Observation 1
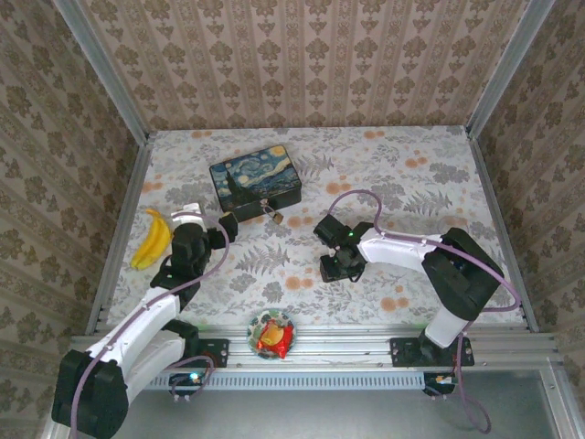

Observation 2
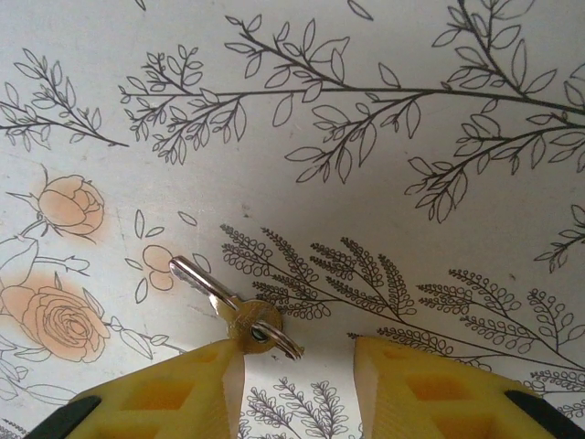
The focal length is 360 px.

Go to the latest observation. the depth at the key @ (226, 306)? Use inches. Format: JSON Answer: {"value_in": 3.7}
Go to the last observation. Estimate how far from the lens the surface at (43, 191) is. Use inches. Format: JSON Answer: {"value_in": 3.6}
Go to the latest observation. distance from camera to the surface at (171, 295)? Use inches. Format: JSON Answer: {"value_in": 3.8}
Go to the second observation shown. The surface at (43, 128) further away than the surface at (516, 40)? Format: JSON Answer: {"value": true}
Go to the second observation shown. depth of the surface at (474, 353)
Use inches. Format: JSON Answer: {"value_in": 3.4}
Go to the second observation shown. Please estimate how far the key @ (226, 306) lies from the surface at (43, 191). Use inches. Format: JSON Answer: {"value_in": 2.2}
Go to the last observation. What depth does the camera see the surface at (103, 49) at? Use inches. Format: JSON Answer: {"value_in": 3.0}
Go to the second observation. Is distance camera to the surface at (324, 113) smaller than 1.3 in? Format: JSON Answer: {"value": false}
